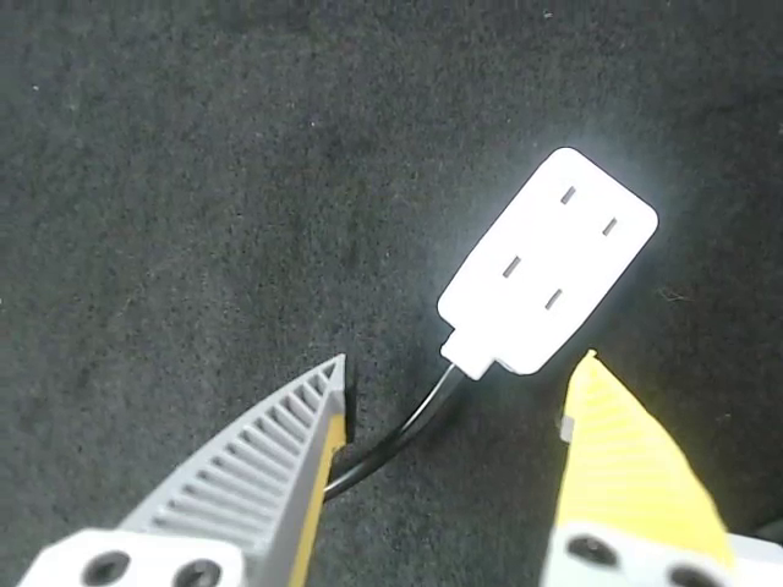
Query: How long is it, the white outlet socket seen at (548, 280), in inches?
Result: 2.2
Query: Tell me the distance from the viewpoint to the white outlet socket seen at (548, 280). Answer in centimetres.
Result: 12.8
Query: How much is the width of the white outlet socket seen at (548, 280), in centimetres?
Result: 3.0
